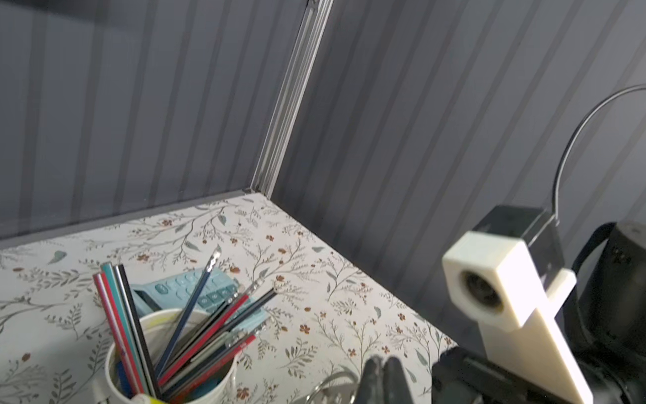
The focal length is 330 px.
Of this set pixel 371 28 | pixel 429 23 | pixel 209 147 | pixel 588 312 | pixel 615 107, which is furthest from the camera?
pixel 209 147

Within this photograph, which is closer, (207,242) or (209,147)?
(207,242)

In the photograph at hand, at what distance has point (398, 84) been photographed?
64.4 cm

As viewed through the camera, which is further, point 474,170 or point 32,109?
point 474,170

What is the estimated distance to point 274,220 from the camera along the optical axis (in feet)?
2.468

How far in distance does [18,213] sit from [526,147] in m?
0.759

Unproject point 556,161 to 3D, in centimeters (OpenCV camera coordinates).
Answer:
(39.8, -6.3, 50.7)

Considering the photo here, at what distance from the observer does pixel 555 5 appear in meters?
0.470

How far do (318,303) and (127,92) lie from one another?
0.415m

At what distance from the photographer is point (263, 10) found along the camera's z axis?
630mm

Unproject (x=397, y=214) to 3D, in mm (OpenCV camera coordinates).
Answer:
(162, 24, 693)

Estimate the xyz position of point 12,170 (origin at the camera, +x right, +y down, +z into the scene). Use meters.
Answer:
(-0.379, -0.039, 0.493)

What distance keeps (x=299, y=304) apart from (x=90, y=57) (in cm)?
42.9

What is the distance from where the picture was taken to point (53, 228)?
1.879ft

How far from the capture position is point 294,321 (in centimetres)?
53.8

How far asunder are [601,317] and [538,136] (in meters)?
0.438

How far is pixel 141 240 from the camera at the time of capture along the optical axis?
0.578 m

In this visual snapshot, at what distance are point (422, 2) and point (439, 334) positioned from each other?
1.923 ft

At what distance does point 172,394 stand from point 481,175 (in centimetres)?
53.5

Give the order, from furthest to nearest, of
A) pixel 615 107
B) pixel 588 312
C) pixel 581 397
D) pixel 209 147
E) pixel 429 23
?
pixel 209 147 → pixel 429 23 → pixel 615 107 → pixel 588 312 → pixel 581 397

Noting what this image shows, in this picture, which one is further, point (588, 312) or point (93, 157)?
point (93, 157)

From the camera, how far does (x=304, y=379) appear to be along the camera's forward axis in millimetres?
458

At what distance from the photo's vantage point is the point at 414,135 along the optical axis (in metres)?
0.642
